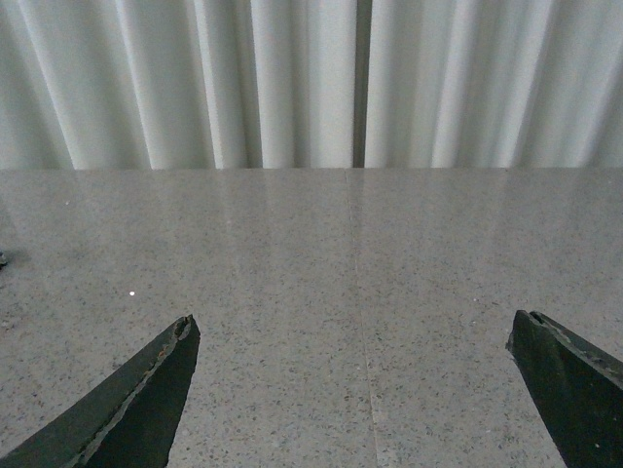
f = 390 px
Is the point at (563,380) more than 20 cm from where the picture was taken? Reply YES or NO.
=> NO
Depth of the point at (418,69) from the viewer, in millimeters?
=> approx. 617 mm
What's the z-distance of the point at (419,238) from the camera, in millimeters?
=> approx. 458 mm
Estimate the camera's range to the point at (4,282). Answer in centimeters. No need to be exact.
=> approx. 39 cm
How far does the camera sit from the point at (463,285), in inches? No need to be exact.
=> approx. 15 in
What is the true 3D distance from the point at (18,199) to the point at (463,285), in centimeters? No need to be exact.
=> approx. 62 cm
